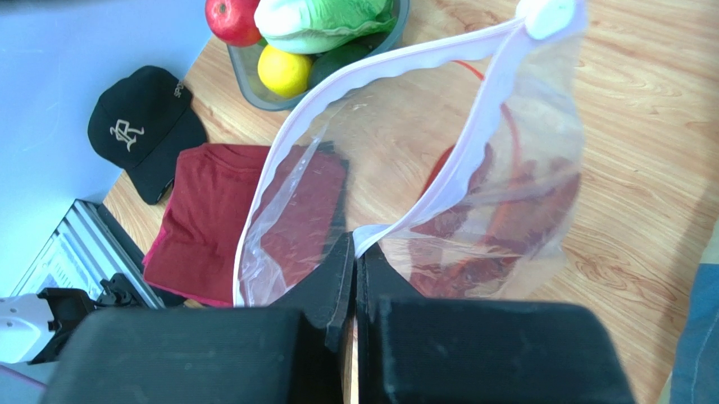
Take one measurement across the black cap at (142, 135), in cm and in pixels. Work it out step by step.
True size ≈ 17.9 cm
Edge pixels: (114, 164), (188, 89)
Apparent size = sqrt((188 - 114)^2 + (164 - 89)^2) = 105 px
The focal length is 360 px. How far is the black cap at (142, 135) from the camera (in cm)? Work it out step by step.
Depth = focal length * true size / apparent size = 360 * 17.9 / 105 = 61.4 cm
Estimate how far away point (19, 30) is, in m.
0.52
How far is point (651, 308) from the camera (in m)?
0.34
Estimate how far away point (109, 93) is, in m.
0.58
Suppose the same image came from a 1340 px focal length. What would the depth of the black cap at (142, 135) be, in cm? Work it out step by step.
Depth = focal length * true size / apparent size = 1340 * 17.9 / 105 = 228.4 cm
